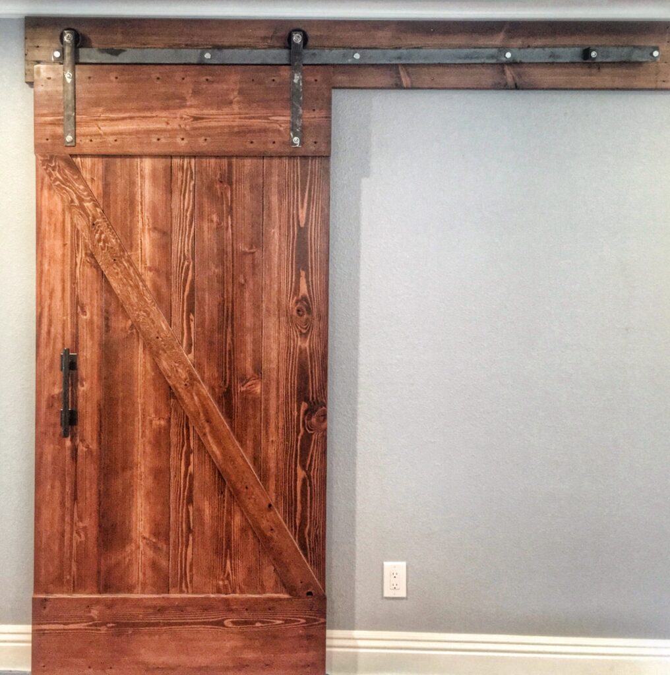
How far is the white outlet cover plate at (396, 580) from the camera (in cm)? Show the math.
Endpoints: (395, 561), (394, 598)
Actual span ≈ 12.9 cm
Apparent span = √((395 - 394)² + (598 - 561)²) = 37 px
Focal length ≈ 560 px
Distance from the camera = focal length · actual span / apparent span = 560 · 12.9 / 37 = 195.2 cm
